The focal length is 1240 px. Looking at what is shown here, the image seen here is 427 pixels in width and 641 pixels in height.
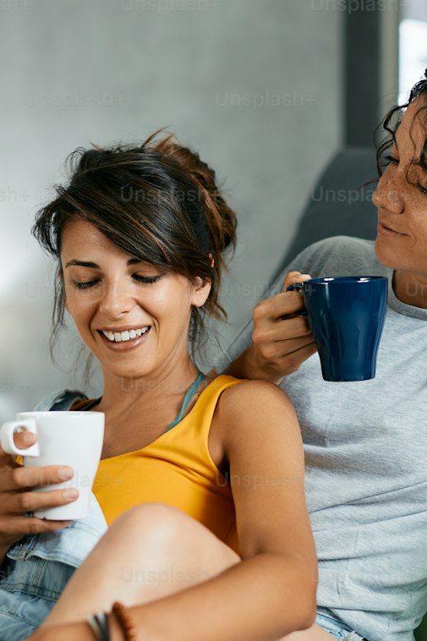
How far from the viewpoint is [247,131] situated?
407 centimetres

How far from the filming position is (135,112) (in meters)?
4.44

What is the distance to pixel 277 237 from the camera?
398cm

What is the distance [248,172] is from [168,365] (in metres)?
2.58

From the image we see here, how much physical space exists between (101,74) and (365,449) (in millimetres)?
3233

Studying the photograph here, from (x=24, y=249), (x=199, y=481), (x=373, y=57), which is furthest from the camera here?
(x=24, y=249)

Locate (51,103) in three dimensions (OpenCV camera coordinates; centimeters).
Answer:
(-62, -83, 478)

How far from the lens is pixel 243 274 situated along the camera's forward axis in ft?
13.1

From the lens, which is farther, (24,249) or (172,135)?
(24,249)

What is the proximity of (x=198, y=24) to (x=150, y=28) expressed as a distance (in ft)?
0.76

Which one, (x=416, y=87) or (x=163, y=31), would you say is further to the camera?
(x=163, y=31)

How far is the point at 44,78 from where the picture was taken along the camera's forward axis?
189 inches

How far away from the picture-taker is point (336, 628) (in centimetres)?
150

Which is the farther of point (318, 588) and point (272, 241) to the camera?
point (272, 241)

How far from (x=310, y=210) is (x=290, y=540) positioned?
40.0 inches

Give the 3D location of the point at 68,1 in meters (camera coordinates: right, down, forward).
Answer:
(-0.55, -1.21, 4.71)

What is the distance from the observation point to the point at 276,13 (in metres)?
4.00

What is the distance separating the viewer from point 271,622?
3.87 feet

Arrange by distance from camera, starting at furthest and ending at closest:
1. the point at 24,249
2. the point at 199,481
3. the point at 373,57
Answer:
the point at 24,249, the point at 373,57, the point at 199,481

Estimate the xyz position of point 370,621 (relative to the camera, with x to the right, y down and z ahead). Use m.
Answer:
(0.19, 0.37, 1.53)

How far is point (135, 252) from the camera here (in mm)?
1473

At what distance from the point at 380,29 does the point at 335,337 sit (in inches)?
103

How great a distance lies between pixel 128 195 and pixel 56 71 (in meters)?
3.40
